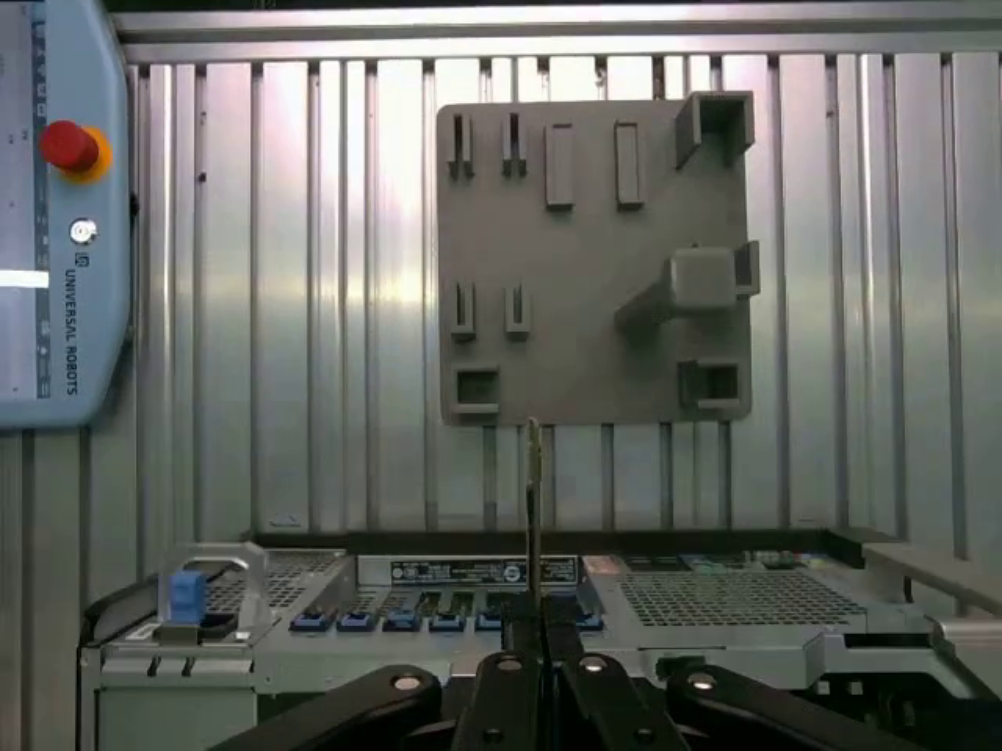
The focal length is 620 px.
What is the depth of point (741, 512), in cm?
41.6
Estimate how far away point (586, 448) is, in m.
0.419
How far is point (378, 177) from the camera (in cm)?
42.6
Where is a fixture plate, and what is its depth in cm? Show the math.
Position in the image: (594, 252)
Edges: (596, 103), (601, 423)
Span in the image = sqrt((601 - 596)**2 + (423 - 103)**2) = 320 px
Real span ~ 21.7 cm
Distance = focal length * real span / span in the image = 620 * 21.7 / 320 = 42.0 cm
